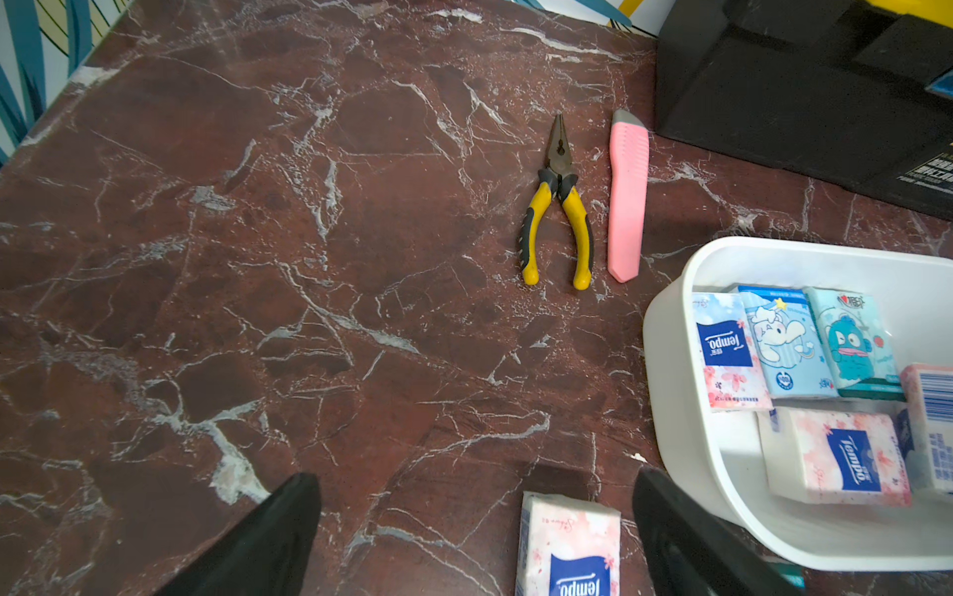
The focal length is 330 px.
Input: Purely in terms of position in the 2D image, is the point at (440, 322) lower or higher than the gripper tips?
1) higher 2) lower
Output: 1) higher
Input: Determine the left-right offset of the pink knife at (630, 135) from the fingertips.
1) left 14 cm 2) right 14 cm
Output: 2) right 14 cm
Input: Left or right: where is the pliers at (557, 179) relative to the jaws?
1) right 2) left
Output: 1) right
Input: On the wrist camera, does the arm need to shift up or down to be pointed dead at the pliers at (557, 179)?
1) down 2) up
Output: 2) up
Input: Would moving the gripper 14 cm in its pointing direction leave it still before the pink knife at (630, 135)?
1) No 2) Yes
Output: 2) Yes
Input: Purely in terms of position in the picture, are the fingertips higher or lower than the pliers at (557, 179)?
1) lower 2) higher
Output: 1) lower
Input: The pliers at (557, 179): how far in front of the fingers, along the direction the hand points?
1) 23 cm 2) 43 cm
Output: 1) 23 cm
